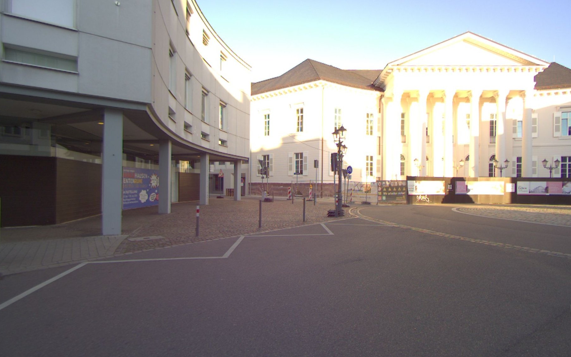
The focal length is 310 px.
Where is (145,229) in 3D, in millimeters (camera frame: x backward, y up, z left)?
(-9622, -1531, 4353)

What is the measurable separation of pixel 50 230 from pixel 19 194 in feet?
6.79

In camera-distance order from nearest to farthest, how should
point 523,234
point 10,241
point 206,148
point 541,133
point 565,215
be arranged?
point 10,241
point 523,234
point 565,215
point 206,148
point 541,133

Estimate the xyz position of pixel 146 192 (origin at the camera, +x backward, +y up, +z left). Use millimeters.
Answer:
(-18945, -810, 8489)

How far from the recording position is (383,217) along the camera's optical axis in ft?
43.8

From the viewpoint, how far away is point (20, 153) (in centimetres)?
984

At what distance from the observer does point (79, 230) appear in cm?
909

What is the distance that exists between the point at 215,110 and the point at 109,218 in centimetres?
1447

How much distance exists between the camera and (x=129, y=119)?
10861 mm

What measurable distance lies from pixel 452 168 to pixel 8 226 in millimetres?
42360

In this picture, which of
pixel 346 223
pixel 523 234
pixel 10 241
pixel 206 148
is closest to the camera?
pixel 10 241

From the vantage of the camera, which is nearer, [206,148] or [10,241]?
[10,241]

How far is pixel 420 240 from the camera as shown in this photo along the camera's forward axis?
8.02m

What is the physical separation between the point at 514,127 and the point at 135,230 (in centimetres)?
4621

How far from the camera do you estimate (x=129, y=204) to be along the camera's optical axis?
1705cm

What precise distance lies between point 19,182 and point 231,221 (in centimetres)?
686

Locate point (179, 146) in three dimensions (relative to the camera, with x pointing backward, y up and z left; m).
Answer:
(-18.93, 1.87, 6.47)

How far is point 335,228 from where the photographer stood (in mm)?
10310

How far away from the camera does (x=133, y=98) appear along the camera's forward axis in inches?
348

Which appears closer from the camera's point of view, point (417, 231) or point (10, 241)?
point (10, 241)

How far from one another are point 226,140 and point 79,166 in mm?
12782

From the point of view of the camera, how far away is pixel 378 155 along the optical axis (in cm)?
4023

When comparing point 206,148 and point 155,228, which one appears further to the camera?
point 206,148
